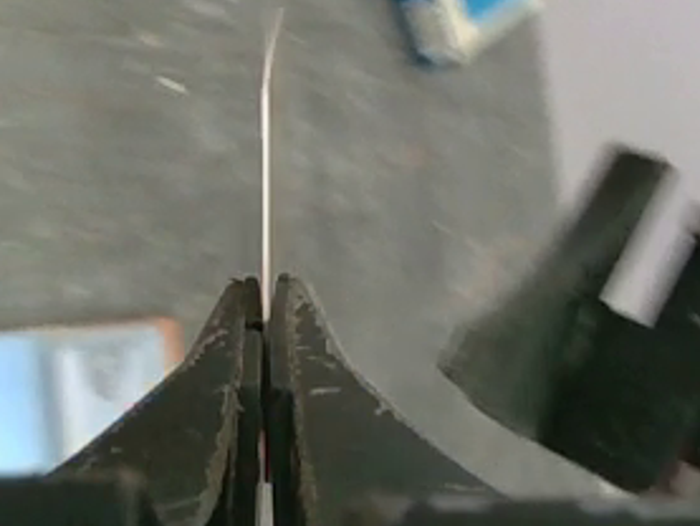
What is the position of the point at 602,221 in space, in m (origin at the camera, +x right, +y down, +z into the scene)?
(0.078, -0.013, 0.315)

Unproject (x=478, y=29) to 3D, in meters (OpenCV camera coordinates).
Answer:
(0.091, -0.167, 0.701)

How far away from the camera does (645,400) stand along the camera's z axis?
1.015 ft

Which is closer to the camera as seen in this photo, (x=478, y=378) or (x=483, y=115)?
(x=478, y=378)

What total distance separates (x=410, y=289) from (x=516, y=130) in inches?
9.90

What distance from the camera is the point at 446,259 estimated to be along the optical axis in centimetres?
66.4

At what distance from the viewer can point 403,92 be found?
0.656 metres

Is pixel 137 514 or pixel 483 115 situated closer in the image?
pixel 137 514

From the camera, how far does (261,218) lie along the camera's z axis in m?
0.499

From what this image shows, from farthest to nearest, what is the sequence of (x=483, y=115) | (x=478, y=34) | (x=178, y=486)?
1. (x=483, y=115)
2. (x=478, y=34)
3. (x=178, y=486)

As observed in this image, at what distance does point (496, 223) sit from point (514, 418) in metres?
0.456

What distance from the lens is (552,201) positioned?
0.850 m

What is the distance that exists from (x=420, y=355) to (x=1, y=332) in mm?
311

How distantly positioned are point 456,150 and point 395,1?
11.4 centimetres

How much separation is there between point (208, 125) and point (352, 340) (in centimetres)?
15.1

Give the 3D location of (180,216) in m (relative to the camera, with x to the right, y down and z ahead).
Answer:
(-0.078, -0.022, 0.448)

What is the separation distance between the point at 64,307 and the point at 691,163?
0.632 meters

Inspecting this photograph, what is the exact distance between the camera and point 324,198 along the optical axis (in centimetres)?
55.1

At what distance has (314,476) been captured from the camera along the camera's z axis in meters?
0.080

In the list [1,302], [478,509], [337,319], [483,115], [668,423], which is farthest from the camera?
[483,115]

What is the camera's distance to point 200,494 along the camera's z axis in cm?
7.5

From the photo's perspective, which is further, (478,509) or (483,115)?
(483,115)

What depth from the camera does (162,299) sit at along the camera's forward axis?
1.410 feet
